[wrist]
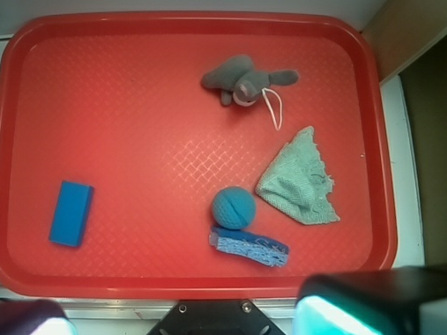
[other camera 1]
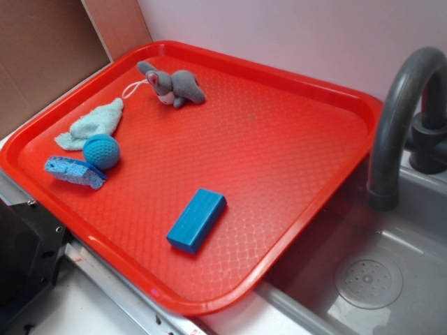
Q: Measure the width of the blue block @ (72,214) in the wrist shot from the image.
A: 0.032 m
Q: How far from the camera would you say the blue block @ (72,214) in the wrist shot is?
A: 0.284 m
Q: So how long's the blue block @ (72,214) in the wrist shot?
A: 0.062 m
